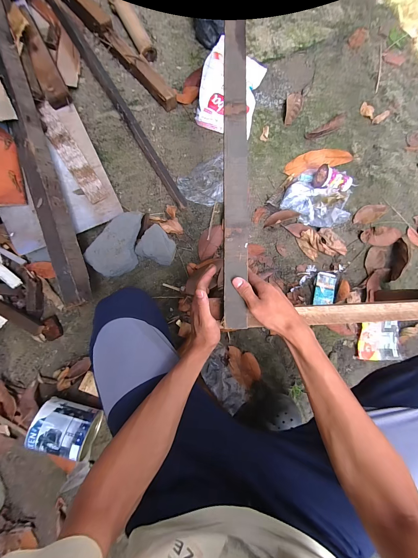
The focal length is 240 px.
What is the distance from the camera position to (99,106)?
0.752m

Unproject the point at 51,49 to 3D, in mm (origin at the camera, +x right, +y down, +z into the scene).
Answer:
(-463, -673, 718)

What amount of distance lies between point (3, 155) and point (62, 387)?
60.4 centimetres

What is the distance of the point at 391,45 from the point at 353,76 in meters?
0.166

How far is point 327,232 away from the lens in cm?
74.8

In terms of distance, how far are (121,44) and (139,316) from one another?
0.818 metres

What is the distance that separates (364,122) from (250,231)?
52.1cm

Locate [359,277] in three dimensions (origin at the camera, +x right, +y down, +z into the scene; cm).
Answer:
(45.9, -0.6, 74.7)

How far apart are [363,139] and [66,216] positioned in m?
0.907

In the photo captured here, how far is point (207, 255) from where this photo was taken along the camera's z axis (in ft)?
2.350

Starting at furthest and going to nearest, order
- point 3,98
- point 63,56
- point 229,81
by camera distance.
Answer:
point 63,56, point 3,98, point 229,81

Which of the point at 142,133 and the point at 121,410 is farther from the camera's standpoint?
the point at 142,133

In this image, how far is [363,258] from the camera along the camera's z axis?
0.747 metres

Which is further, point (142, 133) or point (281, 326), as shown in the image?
point (142, 133)

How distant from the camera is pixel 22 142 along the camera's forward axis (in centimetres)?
58.8

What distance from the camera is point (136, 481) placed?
0.316m

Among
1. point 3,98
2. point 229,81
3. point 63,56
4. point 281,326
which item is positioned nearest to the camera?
point 281,326

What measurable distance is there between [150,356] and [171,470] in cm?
17.3

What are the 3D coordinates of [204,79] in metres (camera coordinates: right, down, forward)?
(-0.014, -0.569, 0.697)

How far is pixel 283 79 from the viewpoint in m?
0.815

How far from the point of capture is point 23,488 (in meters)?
0.628

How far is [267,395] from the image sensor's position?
0.690 m
